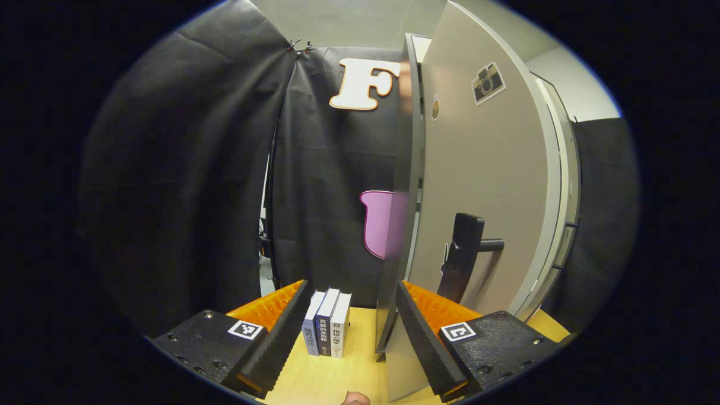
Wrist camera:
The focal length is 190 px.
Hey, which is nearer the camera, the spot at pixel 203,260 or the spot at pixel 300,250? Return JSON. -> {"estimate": "spot at pixel 203,260"}
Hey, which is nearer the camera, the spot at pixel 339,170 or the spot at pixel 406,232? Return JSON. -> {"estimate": "spot at pixel 406,232"}
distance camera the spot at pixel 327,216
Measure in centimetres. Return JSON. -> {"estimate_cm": 66}
